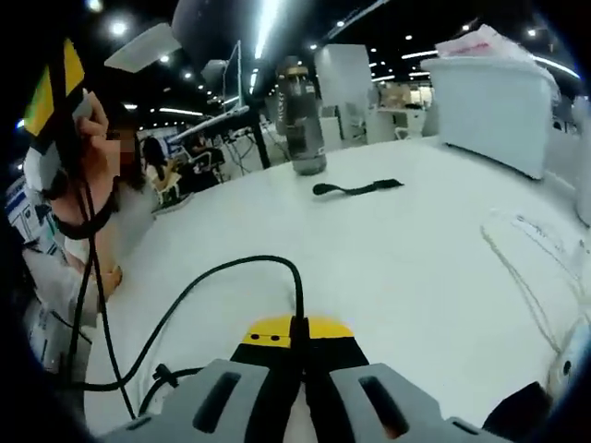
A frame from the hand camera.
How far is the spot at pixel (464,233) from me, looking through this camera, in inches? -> 6.3 inches.
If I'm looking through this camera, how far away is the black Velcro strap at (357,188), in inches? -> 11.4 inches.
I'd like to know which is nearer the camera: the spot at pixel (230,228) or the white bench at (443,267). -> The white bench at (443,267).
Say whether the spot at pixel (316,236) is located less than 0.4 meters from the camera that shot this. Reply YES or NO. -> YES.
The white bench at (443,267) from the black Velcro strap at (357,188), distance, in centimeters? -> 18.2 centimeters.
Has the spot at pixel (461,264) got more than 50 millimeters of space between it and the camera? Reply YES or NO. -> YES.
